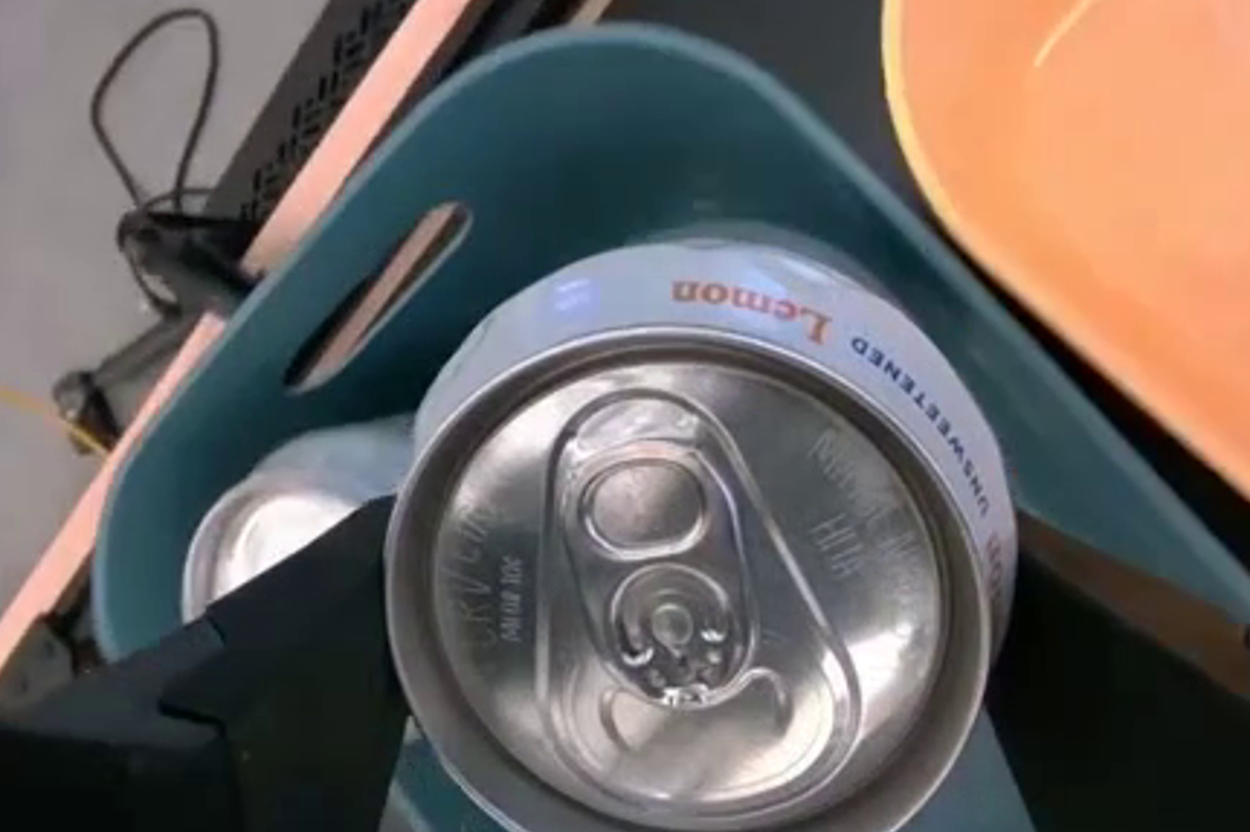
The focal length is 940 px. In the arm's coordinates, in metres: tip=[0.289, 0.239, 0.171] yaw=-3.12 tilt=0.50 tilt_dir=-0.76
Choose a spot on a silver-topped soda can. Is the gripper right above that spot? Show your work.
Silver-topped soda can: at (700, 537)
Spot straight below the gripper: (695, 549)
Gap right in the picture ≈ 0.006 m
Gap up in the picture ≈ 0.004 m
Picture right, in the arm's axes = (cos(yaw), sin(yaw)) = (cos(-3.12), sin(-3.12)) = (-1.000, -0.022)
Picture up, in the arm's axes = (-sin(yaw), cos(yaw)) = (0.022, -1.000)
Move = gap right × picture right + gap up × picture up = 0.006 × (-1.000, -0.022) + 0.004 × (0.022, -1.000) = (-0.006, -0.004) m
New position = tip + move = (0.289, 0.239) + (-0.006, -0.004) = (0.283, 0.235) m
Distance to move = √((-0.006)² + (-0.004)²) = 0.007 m
Lined up (within 0.02 m)? 0.007 < 0.02, so yes
